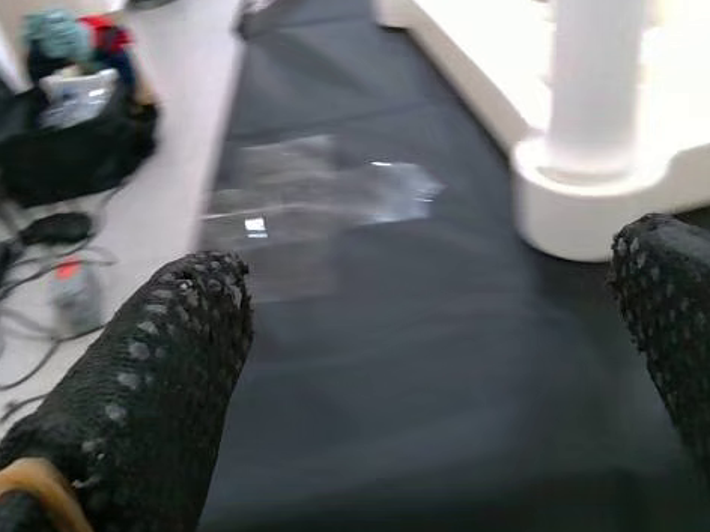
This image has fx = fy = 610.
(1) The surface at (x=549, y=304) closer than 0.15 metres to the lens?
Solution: No.
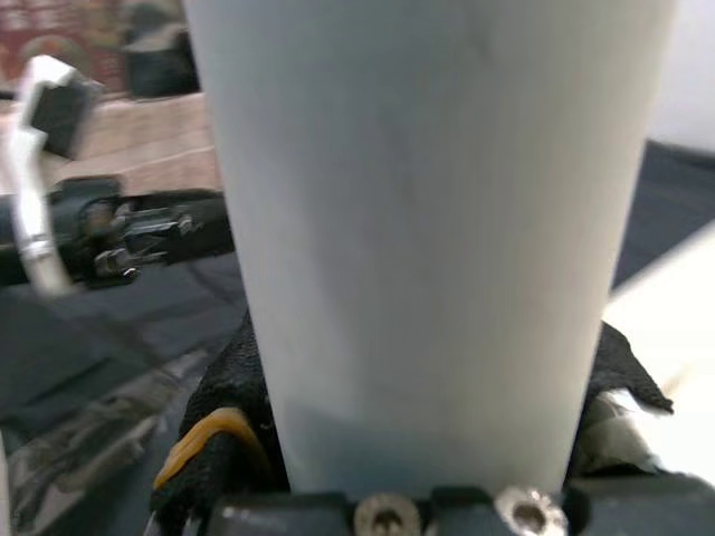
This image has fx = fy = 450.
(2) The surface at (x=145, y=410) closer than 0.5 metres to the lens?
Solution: Yes.
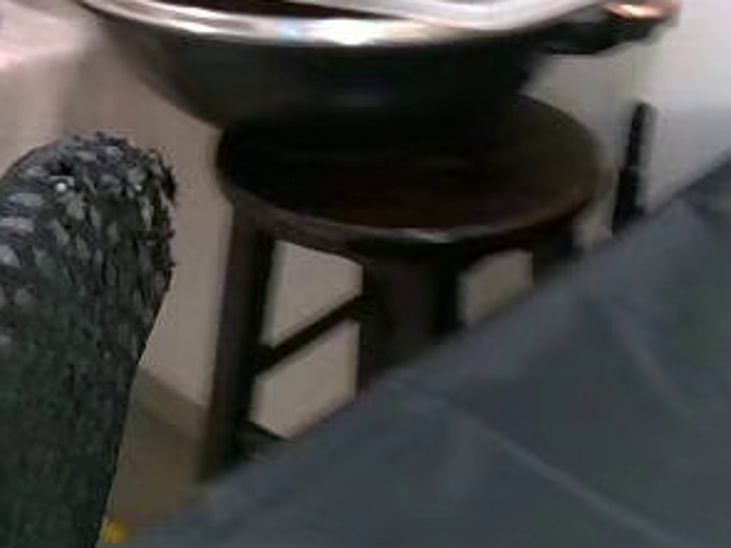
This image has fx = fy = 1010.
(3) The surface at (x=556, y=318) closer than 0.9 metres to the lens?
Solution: Yes.
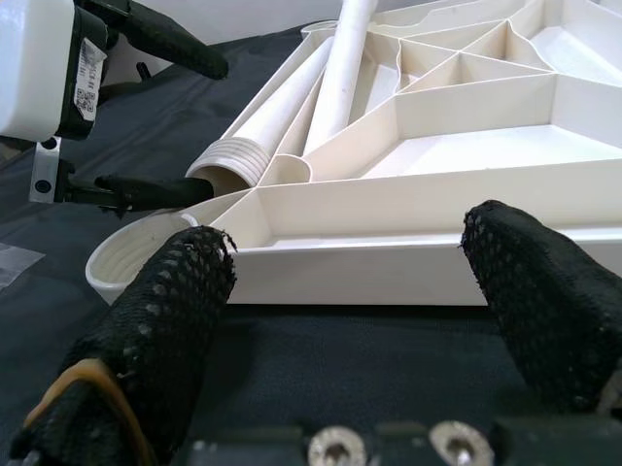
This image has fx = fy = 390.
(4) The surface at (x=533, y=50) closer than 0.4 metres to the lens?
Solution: Yes.
